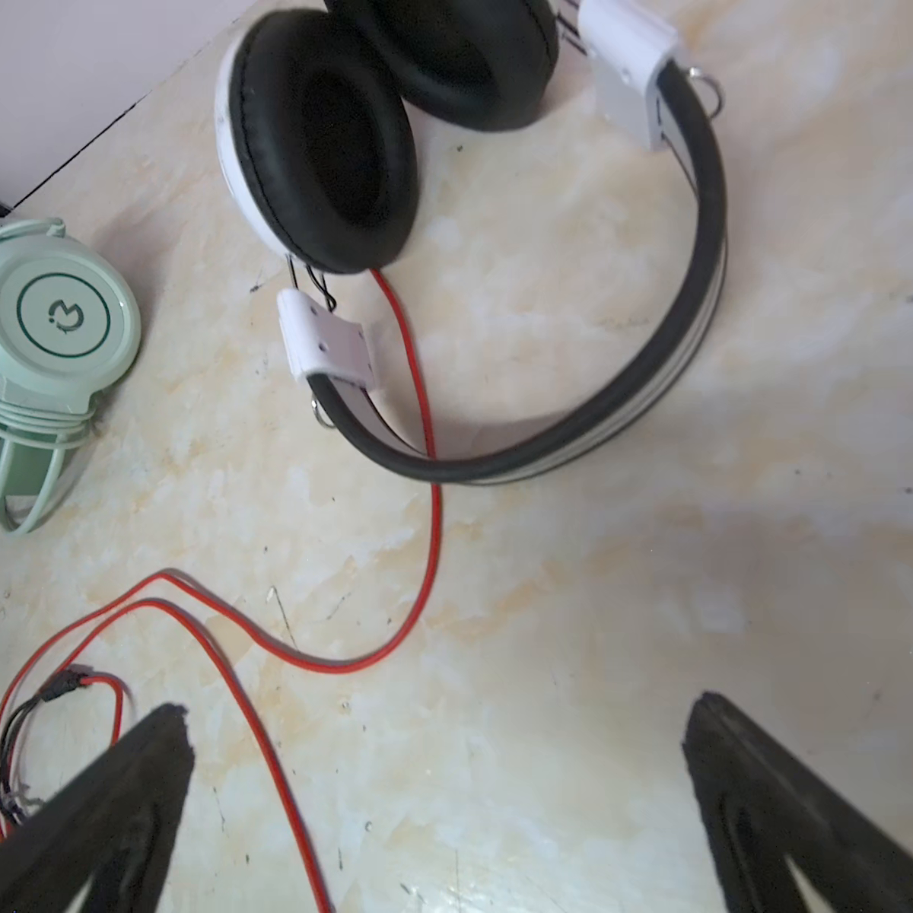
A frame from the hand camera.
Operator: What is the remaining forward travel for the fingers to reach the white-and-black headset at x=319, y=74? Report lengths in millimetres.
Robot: 191 millimetres
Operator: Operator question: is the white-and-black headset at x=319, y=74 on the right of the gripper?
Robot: nope
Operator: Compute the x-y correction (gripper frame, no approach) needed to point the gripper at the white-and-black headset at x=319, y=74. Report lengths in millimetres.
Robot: 46 millimetres left / 116 millimetres up
